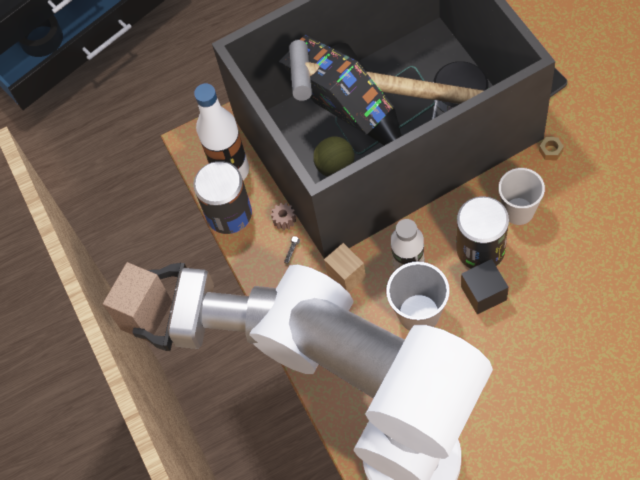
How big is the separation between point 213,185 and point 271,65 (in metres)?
0.222

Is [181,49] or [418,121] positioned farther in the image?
[181,49]

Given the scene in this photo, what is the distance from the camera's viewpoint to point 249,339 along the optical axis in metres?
1.644

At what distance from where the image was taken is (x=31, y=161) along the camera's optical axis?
300.2cm

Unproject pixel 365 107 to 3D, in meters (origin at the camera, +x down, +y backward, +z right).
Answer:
(-0.188, -1.694, 0.065)

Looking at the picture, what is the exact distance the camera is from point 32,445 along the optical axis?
8.803 ft

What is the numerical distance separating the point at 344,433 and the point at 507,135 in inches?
20.13

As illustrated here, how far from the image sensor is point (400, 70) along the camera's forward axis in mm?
1964

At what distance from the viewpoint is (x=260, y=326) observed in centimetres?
161.3

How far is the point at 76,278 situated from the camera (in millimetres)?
1652

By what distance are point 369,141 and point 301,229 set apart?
0.178 m

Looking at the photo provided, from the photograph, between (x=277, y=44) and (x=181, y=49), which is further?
(x=181, y=49)

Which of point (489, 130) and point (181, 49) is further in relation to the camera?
point (181, 49)

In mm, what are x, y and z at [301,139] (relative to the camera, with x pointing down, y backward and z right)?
(-162, -1926, -30)

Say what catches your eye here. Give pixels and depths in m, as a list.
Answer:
- cube (484, 286): 1.737 m
- cup (521, 194): 1.835 m

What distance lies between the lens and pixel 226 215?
180.7 cm

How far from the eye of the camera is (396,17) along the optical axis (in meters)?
1.934

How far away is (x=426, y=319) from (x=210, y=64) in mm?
1558
